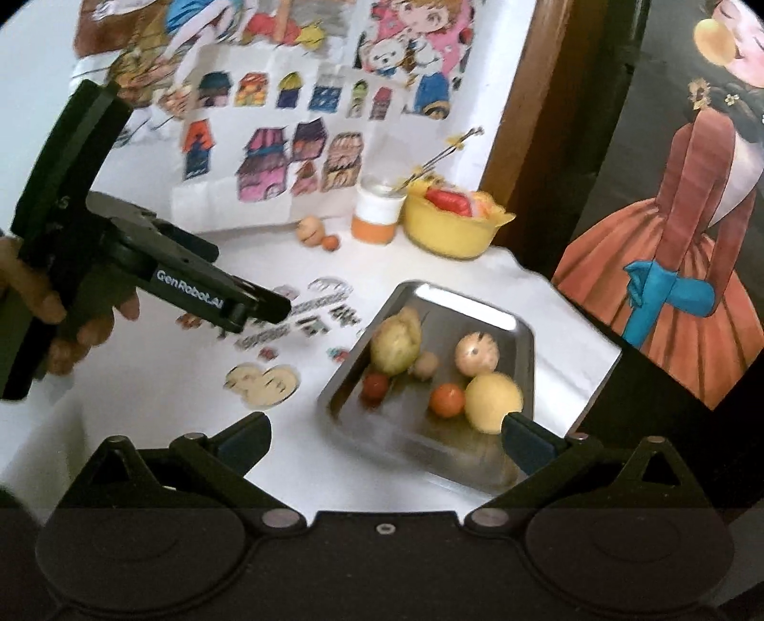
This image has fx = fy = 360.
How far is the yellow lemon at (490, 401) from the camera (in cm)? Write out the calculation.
Physical size ≈ 6.0 cm
Edges: (469, 423), (512, 379)
Apparent size = √((512 - 469)² + (423 - 379)²) = 62 px
Depth = focal length × physical size / apparent size = 360 × 6.0 / 62 = 34.8 cm
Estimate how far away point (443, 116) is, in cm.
61.6
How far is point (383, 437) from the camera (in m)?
0.315
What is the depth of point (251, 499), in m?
0.061
